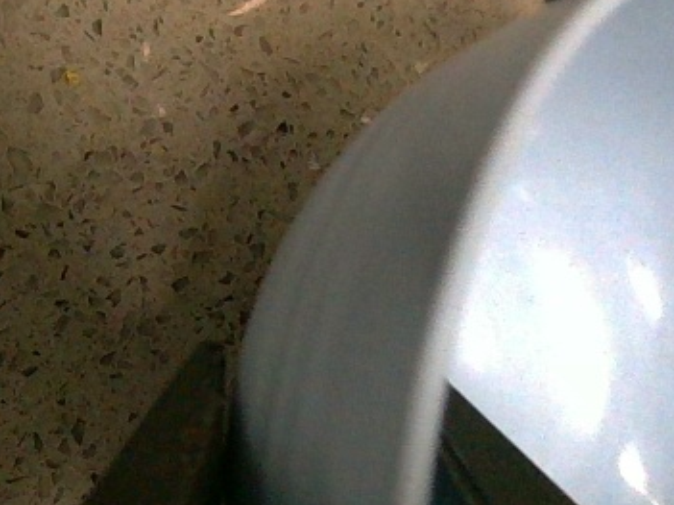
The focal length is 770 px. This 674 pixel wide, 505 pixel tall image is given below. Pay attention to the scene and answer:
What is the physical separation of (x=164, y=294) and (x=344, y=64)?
5.7 centimetres

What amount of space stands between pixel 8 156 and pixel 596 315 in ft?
0.388

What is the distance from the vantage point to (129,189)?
0.116 meters

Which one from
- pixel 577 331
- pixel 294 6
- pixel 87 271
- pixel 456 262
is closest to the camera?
pixel 456 262

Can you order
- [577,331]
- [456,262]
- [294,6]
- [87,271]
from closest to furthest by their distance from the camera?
[456,262], [87,271], [294,6], [577,331]

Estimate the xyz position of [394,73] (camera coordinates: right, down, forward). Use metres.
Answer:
(0.011, -0.035, 0.152)

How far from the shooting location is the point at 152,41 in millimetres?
119

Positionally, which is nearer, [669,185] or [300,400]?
[300,400]

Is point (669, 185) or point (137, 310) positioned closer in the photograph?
point (137, 310)

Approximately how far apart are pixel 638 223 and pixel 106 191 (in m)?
0.104

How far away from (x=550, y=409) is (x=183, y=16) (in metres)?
0.104

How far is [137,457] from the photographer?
0.073m

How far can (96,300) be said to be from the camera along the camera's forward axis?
112 mm

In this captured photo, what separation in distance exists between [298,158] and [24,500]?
71 millimetres

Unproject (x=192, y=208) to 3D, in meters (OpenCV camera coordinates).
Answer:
(-0.023, -0.007, 0.123)

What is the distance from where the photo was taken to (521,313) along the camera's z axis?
15.4cm

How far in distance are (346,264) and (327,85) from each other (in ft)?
0.232

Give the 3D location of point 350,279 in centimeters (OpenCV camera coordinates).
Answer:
(0.1, 0.3, 7.7)

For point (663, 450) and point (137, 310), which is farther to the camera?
point (663, 450)

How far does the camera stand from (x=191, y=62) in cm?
12.3

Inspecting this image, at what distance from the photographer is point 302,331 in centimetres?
7.8

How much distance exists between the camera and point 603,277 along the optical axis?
0.532 feet

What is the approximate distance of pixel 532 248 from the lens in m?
0.152
